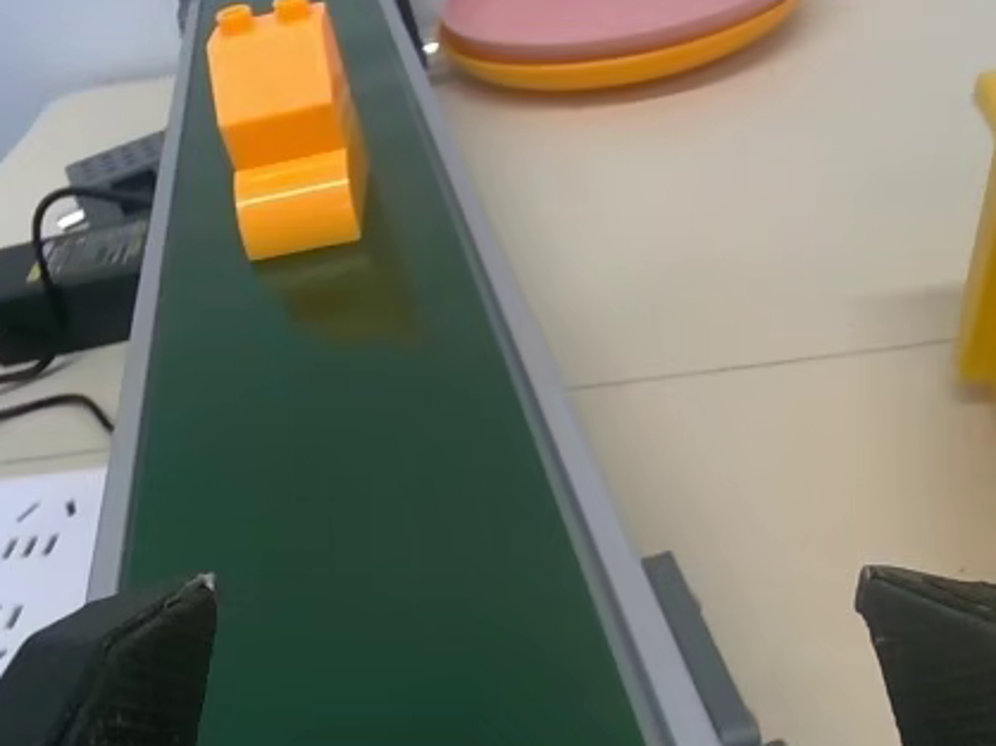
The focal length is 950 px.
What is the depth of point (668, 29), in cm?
42.2
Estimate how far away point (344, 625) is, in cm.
15.8
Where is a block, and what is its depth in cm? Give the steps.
Location: (287, 129)
Opposite edges: (264, 10), (313, 249)
Size in pixels = sqrt((313 - 264)^2 + (249 - 10)^2) = 244 px
True size: about 7.0 cm
Distance = focal length * true size / size in pixels = 950 * 7.0 / 244 = 27.3 cm
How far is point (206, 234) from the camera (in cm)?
28.7
